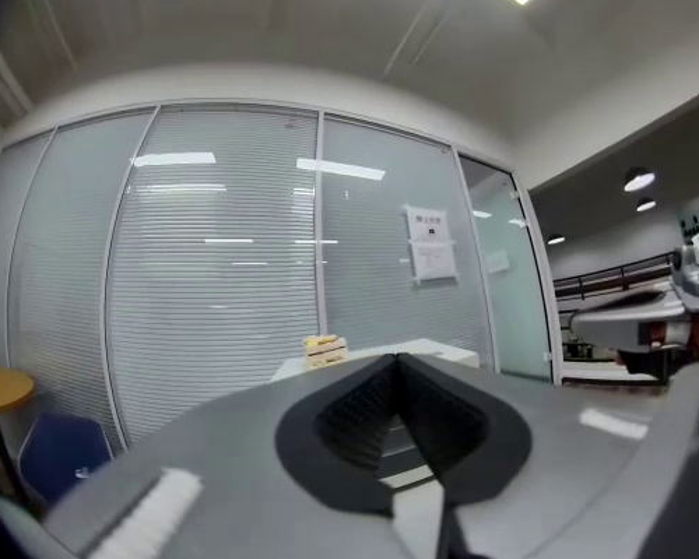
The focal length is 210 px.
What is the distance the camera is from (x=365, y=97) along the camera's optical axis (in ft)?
4.107

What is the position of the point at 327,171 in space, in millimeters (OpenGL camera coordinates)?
(-138, 606, -1096)

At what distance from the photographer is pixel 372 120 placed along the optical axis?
1196 millimetres

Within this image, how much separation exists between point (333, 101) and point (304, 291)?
4.272 feet

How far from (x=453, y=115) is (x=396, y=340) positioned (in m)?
2.099

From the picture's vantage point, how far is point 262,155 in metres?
1.009

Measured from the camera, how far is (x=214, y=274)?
884 millimetres

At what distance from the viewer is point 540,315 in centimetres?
145.9

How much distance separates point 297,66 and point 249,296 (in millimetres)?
1701

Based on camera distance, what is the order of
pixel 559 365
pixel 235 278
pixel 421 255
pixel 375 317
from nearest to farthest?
pixel 235 278
pixel 375 317
pixel 421 255
pixel 559 365

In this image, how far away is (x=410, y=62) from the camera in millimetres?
1291

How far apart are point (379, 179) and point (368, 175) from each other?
74mm

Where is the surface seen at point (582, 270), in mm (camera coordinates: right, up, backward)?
(5474, 12, -3169)

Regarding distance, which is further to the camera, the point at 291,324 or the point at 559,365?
the point at 559,365

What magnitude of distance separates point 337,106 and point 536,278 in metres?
2.270

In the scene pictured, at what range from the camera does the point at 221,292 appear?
0.883 metres

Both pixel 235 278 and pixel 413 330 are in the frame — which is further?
pixel 413 330

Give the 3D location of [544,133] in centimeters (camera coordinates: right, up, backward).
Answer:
(206.2, 155.3, -131.3)

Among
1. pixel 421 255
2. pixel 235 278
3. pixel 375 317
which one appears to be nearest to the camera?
pixel 235 278

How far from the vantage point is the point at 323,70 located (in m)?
1.196

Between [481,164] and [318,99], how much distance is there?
5.119 feet

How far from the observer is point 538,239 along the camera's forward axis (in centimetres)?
153.4
